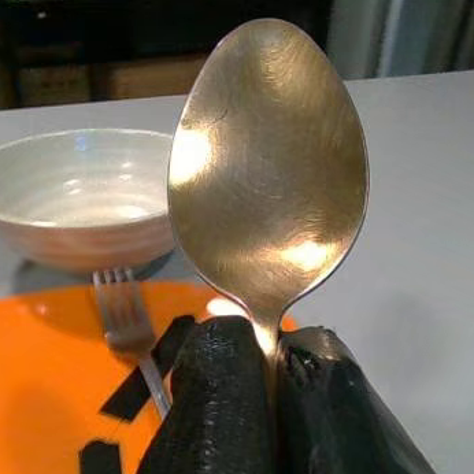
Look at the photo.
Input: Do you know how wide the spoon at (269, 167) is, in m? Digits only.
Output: 0.044
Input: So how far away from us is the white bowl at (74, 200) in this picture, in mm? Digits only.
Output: 372
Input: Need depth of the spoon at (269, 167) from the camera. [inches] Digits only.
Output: 4.6
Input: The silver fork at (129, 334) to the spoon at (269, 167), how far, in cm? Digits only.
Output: 17.8
